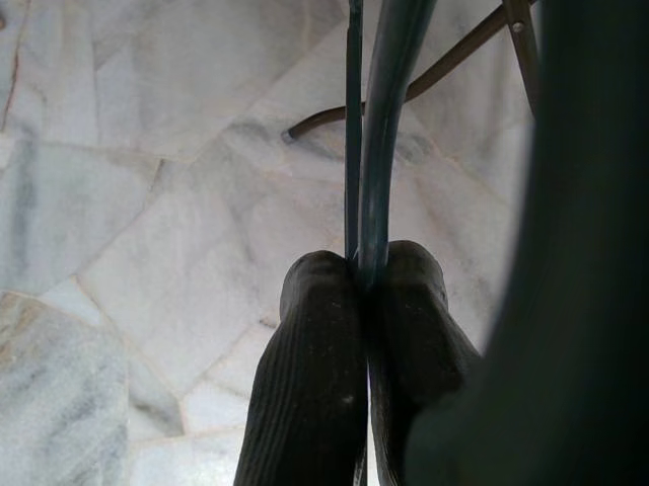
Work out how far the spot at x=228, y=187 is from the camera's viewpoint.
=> approximately 31.0 inches
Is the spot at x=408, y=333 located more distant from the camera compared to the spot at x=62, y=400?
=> nope
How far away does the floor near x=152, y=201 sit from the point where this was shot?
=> approximately 31.7 inches
